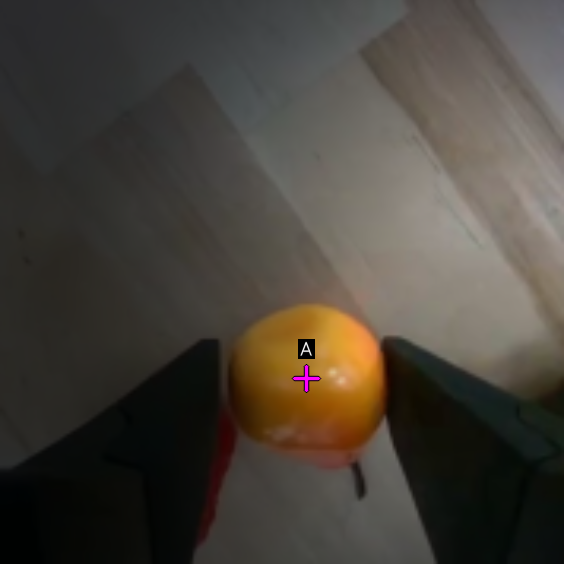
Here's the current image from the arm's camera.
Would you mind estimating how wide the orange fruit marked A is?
I'd say 3.0cm.
